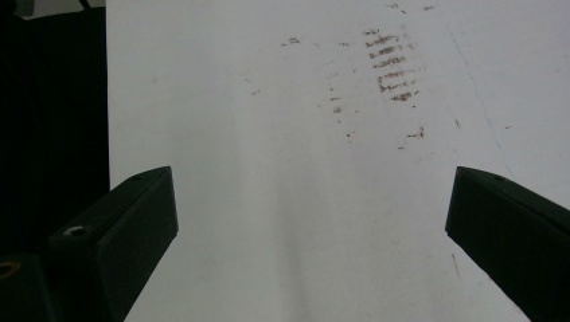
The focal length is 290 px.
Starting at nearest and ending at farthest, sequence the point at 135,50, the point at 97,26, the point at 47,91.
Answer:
1. the point at 135,50
2. the point at 47,91
3. the point at 97,26

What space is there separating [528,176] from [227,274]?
234 mm

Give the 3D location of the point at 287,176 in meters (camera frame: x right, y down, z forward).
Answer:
(0.002, 0.012, 0.221)

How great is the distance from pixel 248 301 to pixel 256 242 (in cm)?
3.9

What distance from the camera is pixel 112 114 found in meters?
0.238

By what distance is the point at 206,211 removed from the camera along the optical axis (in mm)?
216

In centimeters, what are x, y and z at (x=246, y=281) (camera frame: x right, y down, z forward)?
(-2.6, 8.4, 20.2)

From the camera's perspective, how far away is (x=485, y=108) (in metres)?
0.234

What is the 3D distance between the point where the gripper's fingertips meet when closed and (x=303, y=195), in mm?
107

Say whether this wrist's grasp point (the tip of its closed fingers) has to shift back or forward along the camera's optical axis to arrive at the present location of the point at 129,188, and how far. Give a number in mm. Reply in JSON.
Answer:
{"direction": "back", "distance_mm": 33}

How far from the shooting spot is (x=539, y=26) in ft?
0.834

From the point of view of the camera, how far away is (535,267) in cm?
6.7

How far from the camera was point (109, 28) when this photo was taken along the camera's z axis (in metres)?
0.261

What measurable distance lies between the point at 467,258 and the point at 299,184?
0.128 meters

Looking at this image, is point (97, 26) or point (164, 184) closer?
point (164, 184)

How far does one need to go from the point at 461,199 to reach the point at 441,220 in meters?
0.137

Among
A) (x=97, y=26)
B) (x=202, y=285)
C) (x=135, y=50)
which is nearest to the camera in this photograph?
(x=202, y=285)

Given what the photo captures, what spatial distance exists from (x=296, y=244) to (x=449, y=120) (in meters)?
0.156

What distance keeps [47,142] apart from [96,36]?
0.166 meters

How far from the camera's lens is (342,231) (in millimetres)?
210

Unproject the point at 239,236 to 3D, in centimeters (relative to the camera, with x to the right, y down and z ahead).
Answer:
(-3.2, 5.5, 21.0)

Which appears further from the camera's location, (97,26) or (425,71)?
(97,26)

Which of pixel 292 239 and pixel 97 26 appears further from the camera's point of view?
pixel 97 26

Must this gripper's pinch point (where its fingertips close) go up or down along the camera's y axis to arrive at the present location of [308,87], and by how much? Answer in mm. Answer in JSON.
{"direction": "up", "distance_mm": 67}

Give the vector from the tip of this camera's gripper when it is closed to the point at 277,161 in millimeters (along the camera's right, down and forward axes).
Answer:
(-14, -6, 112)

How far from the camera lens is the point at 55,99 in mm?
334

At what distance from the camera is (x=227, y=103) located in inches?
9.40
